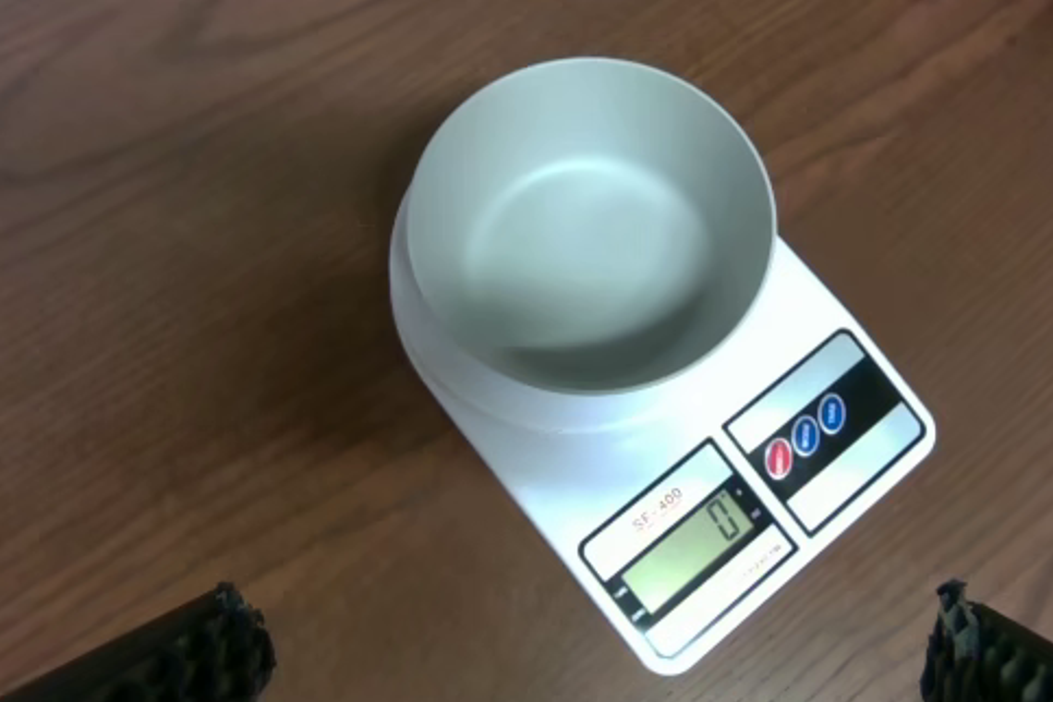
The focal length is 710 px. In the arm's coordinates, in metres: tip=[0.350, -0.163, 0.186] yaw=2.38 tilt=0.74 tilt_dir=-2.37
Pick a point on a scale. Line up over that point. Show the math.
Scale: at (687, 480)
Where the gripper would land: (584, 612)
Gap right in the picture ≈ 0.039 m
Gap up in the picture ≈ 0.049 m
Picture right, in the arm's axes = (cos(yaw), sin(yaw)) = (cos(2.38), sin(2.38)) = (-0.724, 0.690)
Picture up, in the arm's axes = (-sin(yaw), cos(yaw)) = (-0.690, -0.724)
Move = gap right × picture right + gap up × picture up = 0.039 × (-0.724, 0.690) + 0.049 × (-0.690, -0.724) = (-0.062, -0.009) m
Target = tip + move = (0.350, -0.163) + (-0.062, -0.009) = (0.288, -0.172) m
Distance to move = √((-0.062)² + (-0.009)²) = 0.063 m
Lined up before the move (within 0.02 m)? 0.063 ≥ 0.02, so no
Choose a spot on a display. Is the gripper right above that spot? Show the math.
Display: at (716, 524)
Where the gripper would land: (584, 612)
Gap right in the picture ≈ 0.050 m
Gap up in the picture ≈ 0.033 m
Picture right, in the arm's axes = (cos(yaw), sin(yaw)) = (cos(2.38), sin(2.38)) = (-0.724, 0.690)
Picture up, in the arm's axes = (-sin(yaw), cos(yaw)) = (-0.690, -0.724)
Move = gap right × picture right + gap up × picture up = 0.050 × (-0.724, 0.690) + 0.033 × (-0.690, -0.724) = (-0.059, 0.011) m
Target = tip + move = (0.350, -0.163) + (-0.059, 0.011) = (0.291, -0.152) m
Distance to move = √((-0.059)² + 0.011²) = 0.060 m
Lined up (within 0.02 m)? 0.060 ≥ 0.02, so no
